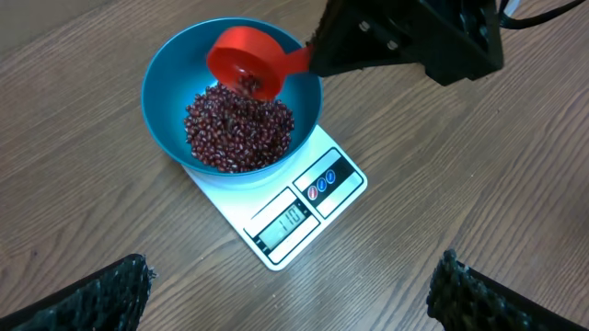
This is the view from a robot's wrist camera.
Determine the axial distance between the fingertips and the scale near (x=294, y=216).
approximately 201 millimeters

